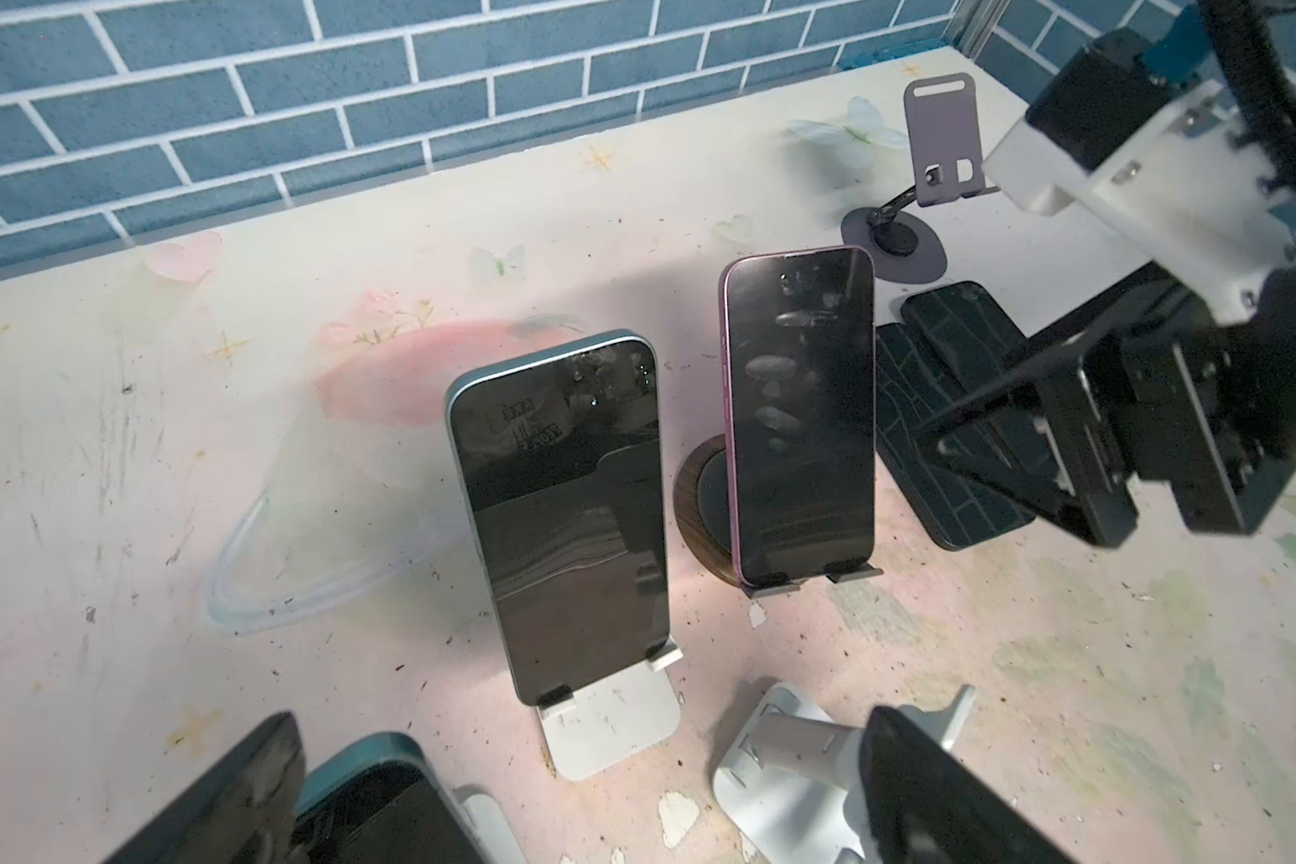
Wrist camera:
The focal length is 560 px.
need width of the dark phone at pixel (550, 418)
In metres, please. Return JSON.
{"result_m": 0.068}
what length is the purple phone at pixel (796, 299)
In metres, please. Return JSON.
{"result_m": 0.144}
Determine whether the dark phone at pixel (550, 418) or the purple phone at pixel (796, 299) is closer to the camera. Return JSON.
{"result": "dark phone"}
